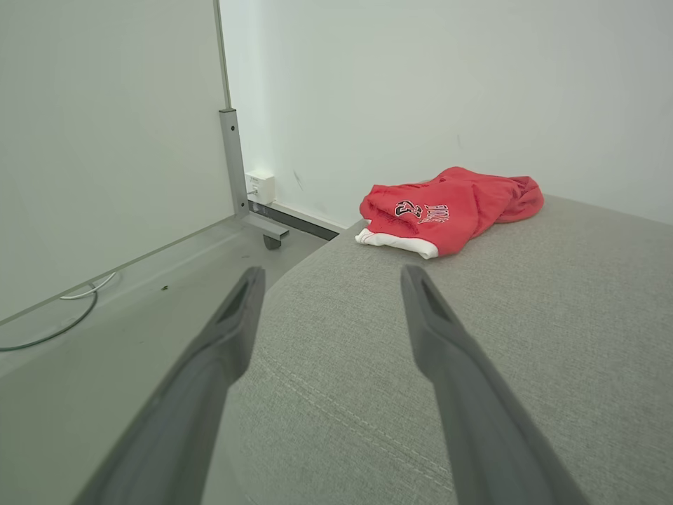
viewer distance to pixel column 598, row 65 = 561 mm
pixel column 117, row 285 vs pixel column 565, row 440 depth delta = 623 mm
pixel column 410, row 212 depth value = 379 mm
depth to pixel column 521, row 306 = 290 mm
